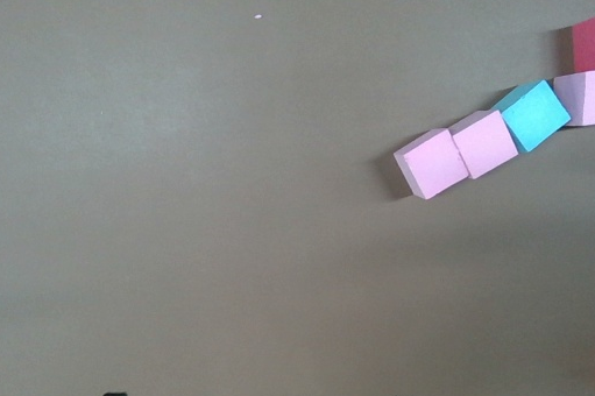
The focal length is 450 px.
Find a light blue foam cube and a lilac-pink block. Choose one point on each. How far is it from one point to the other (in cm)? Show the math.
Light blue foam cube: at (533, 113), depth ≈ 52.8 cm
Lilac-pink block: at (481, 136), depth ≈ 53.0 cm
Offset in the image plane ≈ 6.7 cm
Depth offset = 53.0 − 52.8 = 0.2 cm
Total distance = √(offset in the image plane² + depth offset²) = √(6.7² + 0.2²) = 6.7 cm
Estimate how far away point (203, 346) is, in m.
0.666
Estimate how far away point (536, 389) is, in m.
0.682
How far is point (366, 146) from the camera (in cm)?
59.5
